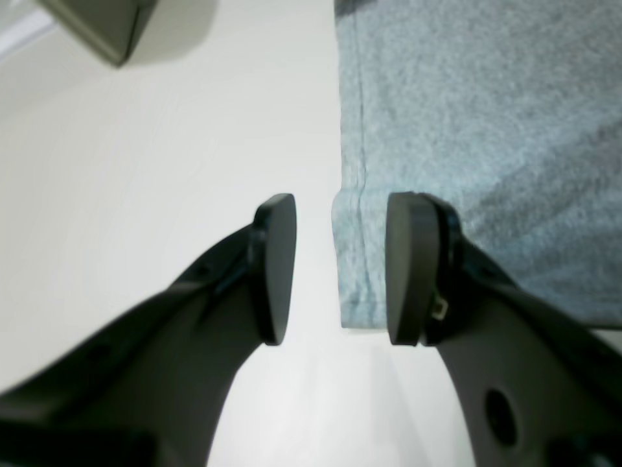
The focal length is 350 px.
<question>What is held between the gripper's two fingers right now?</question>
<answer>Nothing, they're open</answer>
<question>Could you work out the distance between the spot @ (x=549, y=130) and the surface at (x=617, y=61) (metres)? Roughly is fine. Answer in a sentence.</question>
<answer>I'd say 0.06 m.</answer>
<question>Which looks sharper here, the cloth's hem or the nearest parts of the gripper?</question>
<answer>The cloth's hem</answer>
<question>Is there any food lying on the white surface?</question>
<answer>No</answer>
